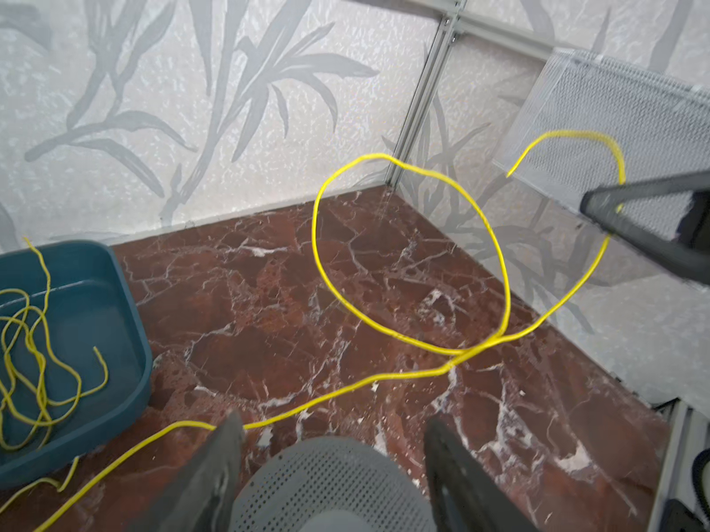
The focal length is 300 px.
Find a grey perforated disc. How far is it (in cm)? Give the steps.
Location: (329, 473)
Opposite edges: (247, 484), (413, 484)
Size in pixels = 413 - 247 = 166 px
Physical size ≈ 15.4 cm
Distance from the camera = focal length · physical size / size in pixels = 300 · 15.4 / 166 = 27.8 cm
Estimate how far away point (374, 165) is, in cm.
82.2
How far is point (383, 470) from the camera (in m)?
0.288
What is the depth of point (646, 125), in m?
0.467
